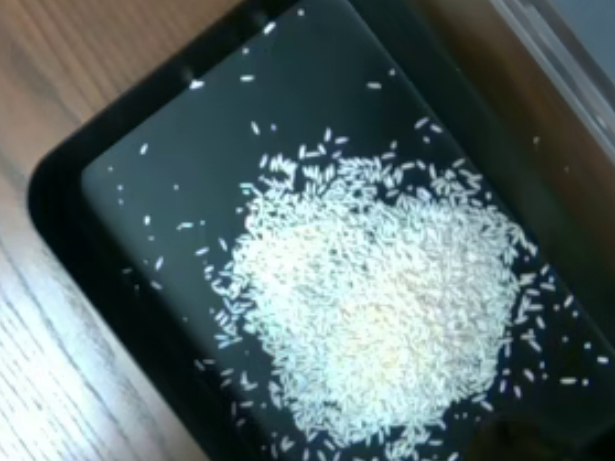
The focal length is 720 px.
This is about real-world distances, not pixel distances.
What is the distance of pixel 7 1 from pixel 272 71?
13.7cm

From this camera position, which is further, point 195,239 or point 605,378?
point 605,378

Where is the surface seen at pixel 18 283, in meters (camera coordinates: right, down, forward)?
(-0.147, 0.027, 0.346)

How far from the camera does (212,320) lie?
1.166 feet

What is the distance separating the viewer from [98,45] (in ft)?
1.112

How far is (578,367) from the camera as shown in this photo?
374mm

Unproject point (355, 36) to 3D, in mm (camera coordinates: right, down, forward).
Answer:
(22, -92, 349)

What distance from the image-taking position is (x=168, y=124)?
1.128ft

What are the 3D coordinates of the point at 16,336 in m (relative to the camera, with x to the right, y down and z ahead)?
(-0.149, 0.055, 0.349)

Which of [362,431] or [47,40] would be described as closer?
[47,40]

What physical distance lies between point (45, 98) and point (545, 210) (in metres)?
0.246

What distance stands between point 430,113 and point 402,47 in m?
0.034

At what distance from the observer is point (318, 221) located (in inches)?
13.98

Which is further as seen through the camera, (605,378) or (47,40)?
(605,378)

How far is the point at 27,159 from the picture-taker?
1.118 ft

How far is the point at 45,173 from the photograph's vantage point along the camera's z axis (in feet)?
1.081

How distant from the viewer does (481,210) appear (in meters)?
0.362

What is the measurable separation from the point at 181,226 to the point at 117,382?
0.087 m

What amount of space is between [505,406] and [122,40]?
256 mm

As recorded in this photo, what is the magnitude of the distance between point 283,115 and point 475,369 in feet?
0.499

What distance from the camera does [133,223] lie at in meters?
0.347
